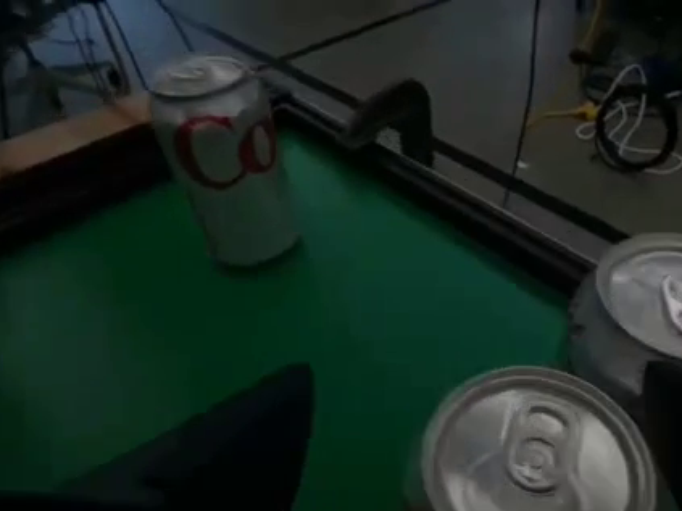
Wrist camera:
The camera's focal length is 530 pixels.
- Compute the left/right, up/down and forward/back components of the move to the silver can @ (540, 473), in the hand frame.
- right 1.8cm; down 2.6cm; forward 0.4cm
